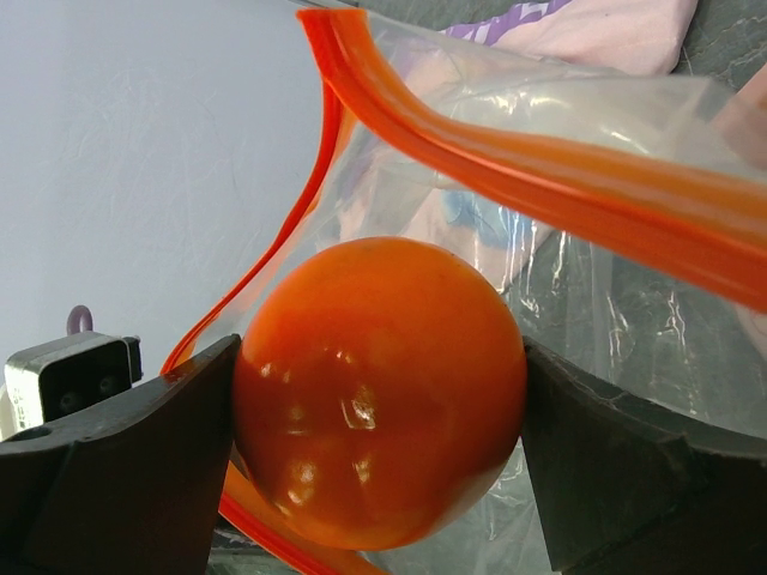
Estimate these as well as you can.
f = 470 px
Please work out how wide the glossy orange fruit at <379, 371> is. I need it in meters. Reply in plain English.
Around 0.071 m, I'd say.

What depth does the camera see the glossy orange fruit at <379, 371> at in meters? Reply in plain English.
I'd estimate 0.101 m.

